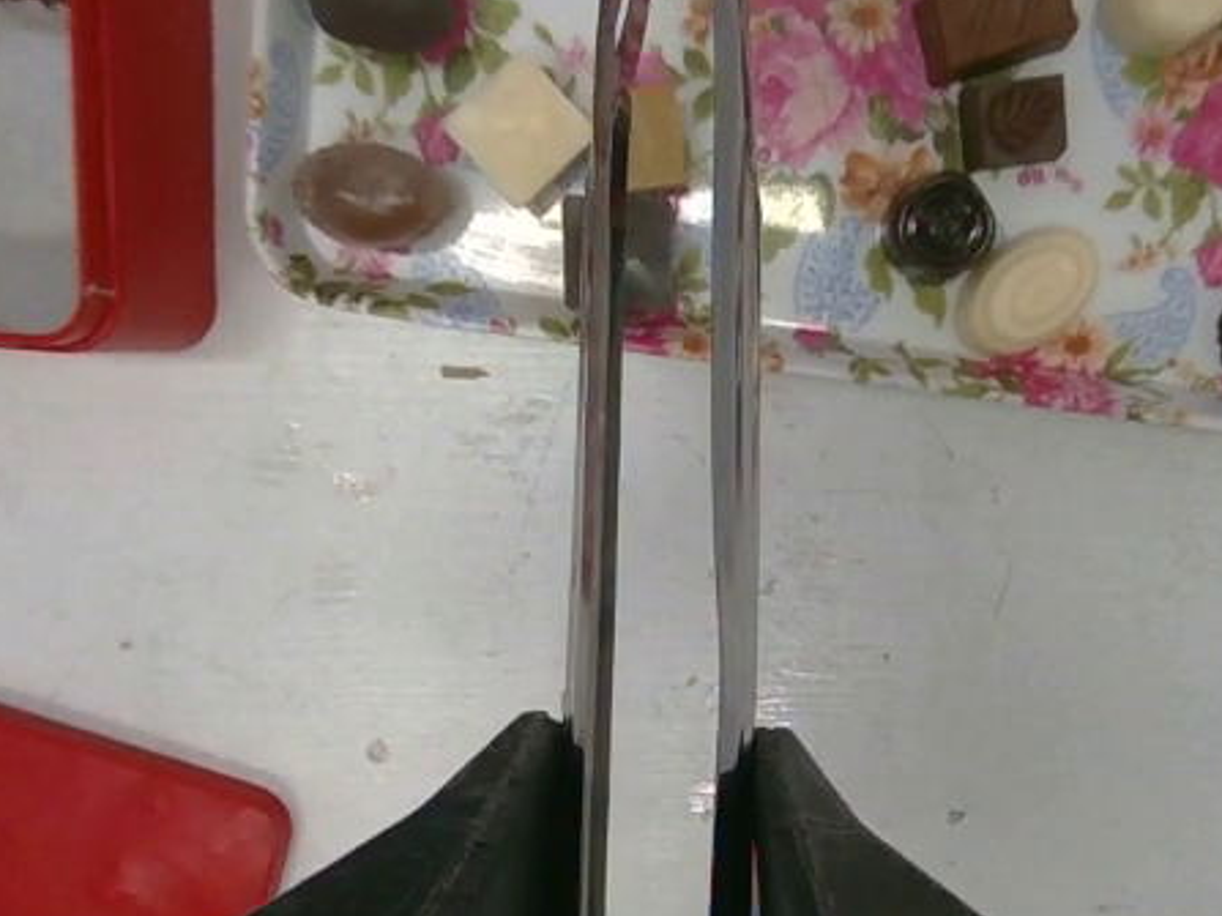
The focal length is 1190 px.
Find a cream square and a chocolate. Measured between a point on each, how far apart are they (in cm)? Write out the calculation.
Cream square: at (515, 127), depth ≈ 28.3 cm
Chocolate: at (1007, 113), depth ≈ 28.3 cm
Offset across the image ≈ 11.8 cm
Depth offset = 28.3 − 28.3 = 0.0 cm
Total distance = √(offset across the image² + depth offset²) = √(11.8² + 0.0²) = 11.8 cm
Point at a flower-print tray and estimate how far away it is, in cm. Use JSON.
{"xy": [1168, 176], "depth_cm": 30.0}
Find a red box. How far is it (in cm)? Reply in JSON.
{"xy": [121, 23], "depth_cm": 25.0}
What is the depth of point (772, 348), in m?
0.303
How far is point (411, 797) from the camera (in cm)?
34.3
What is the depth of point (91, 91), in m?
0.246
